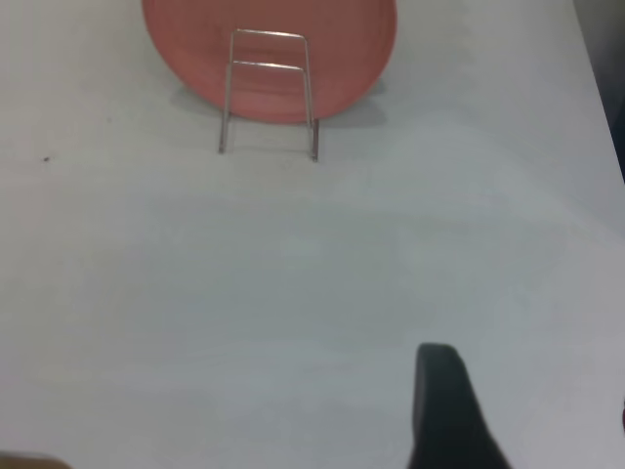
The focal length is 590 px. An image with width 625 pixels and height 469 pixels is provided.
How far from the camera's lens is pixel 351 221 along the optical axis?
501mm

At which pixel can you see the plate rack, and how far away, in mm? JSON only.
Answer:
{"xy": [268, 66], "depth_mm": 530}

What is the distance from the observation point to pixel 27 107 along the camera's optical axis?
1.793 ft

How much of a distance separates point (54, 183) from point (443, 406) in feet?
1.565

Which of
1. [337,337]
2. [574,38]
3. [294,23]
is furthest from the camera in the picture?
[574,38]

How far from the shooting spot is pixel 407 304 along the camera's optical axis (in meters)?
0.464

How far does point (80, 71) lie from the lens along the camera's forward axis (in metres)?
0.572

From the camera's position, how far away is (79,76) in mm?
569

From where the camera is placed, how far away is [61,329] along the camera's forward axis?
0.440m

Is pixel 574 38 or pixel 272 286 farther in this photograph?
pixel 574 38

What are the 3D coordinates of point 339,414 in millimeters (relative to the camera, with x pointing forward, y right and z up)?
(418, 23, -123)

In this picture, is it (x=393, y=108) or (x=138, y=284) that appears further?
(x=393, y=108)

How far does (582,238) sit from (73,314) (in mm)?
413

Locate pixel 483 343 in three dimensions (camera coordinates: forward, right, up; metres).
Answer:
(0.451, 0.133, -0.078)

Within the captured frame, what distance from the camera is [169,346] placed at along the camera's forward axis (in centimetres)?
43.8

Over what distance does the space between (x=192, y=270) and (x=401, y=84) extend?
0.916ft

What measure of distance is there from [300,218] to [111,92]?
22.3cm

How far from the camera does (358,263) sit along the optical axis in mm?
481
